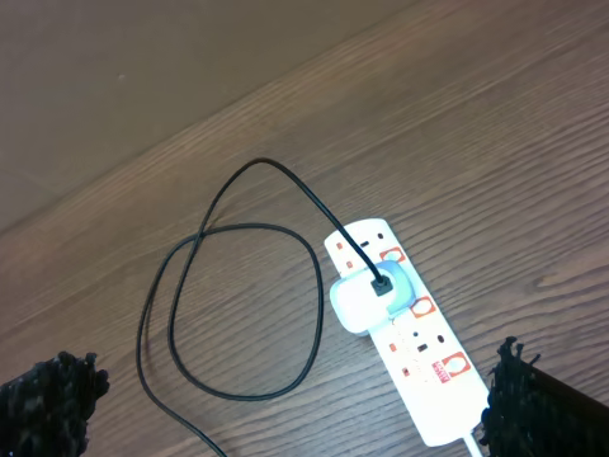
1. From this vantage point, how far off is the spot at pixel (558, 28)? Answer in inches.
Somewhere near 18.2 inches.
2. How far into the scene is the spot at pixel (6, 163), counting from the camera? Answer in inches.
Maybe 20.2 inches.
3. how far away is the spot at pixel (74, 18) from the camera in this shot
Answer in inches.
Its depth is about 15.9 inches.
4. Tell me: the spot at pixel (387, 406) or the spot at pixel (174, 194), which is nearer the camera?
The spot at pixel (387, 406) is in front.
